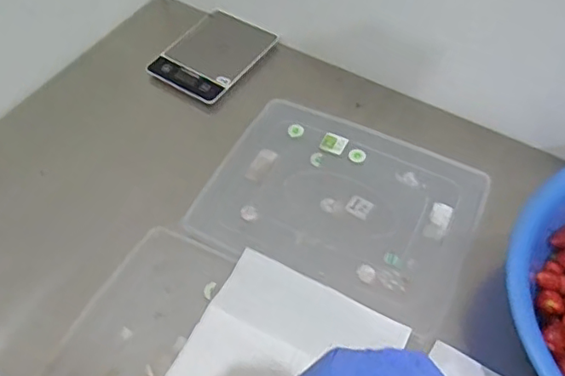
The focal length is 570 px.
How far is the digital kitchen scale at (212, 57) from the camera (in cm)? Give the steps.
Opposite edges: (147, 71), (277, 37)
Physical span ≈ 23.2 cm
Span in pixels = √((277 − 147)² + (71 − 37)²) = 134 px
Depth = focal length × physical span / span in pixels = 570 × 23.2 / 134 = 98.7 cm
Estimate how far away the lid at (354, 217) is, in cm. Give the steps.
Opposite edges: (221, 161), (463, 262)
Physical span ≈ 36.9 cm
Span in pixels = √((463 − 221)² + (262 − 161)²) = 262 px
Depth = focal length × physical span / span in pixels = 570 × 36.9 / 262 = 80.3 cm
